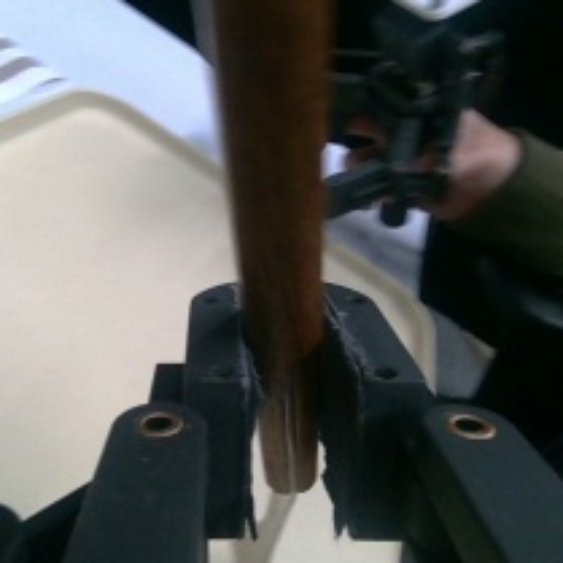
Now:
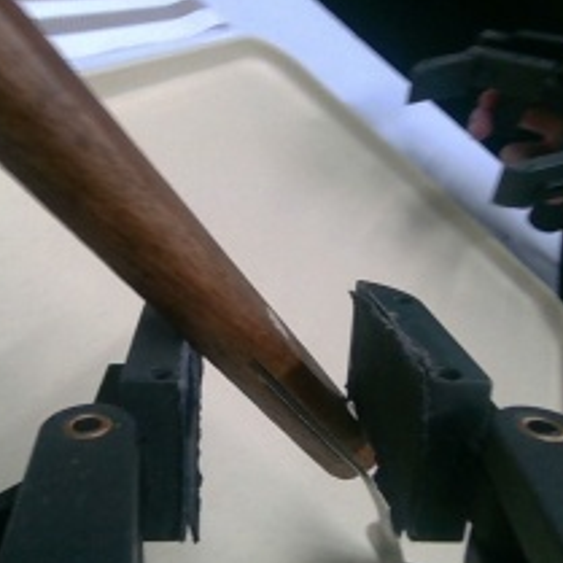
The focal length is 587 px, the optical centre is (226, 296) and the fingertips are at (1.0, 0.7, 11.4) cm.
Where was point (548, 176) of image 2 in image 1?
[352, 187]
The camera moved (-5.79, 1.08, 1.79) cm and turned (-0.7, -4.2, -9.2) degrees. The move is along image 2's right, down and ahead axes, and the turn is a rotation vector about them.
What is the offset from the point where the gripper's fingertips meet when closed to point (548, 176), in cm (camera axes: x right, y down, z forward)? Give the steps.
In image 1: (352, 187)
Lens distortion: small
With the camera's turn undone = (352, 187) rotated by (0.7, 4.2, 9.2) degrees = (415, 203)
Shift in x = 415 - 548 = -133 px
Pixels from centre = 415 - 226 = 189 px
Depth = (focal length * move right - pixels from centre * move ahead) / shift = (587 * (-5.79) - 189 * 1.79) / (-133) = (-3398.73 - 338.31) / (-133) = -3737.04 / (-133) = 28.1 cm
Right of the camera = (x - centre x) * depth / focal length = (548 - 226) * 28.1 / 587 = 15.4 cm
Down from the camera = (y - centre y) * depth / focal length = (176 - 296) * 28.1 / 587 = -5.7 cm
From the fingertips = (right, down, depth) - fingertips = (15.4, -5.7, 28.1) - (1.0, 0.7, 11.4) = (14.4, -6.4, 16.7) cm
Between the fingers? no
